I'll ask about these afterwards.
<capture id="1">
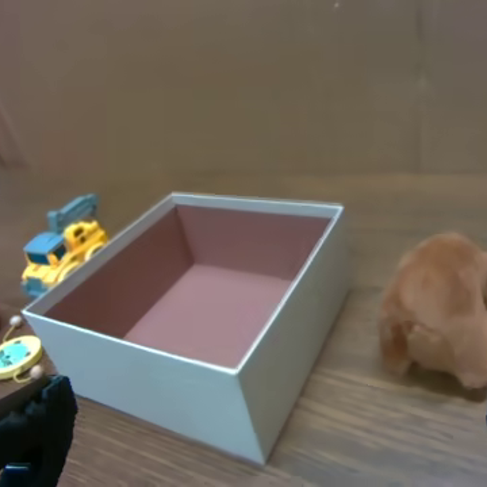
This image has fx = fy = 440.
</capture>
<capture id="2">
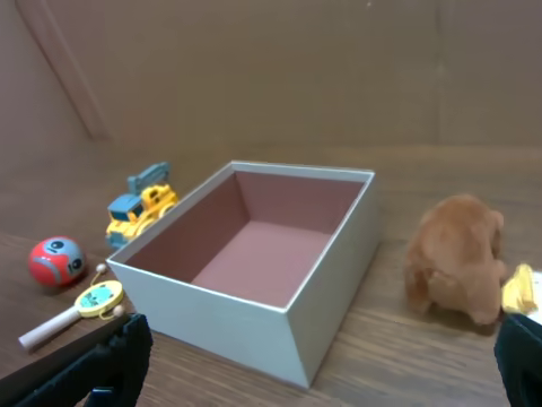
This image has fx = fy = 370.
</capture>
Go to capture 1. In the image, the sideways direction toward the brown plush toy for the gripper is right.
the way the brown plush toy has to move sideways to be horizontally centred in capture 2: left.
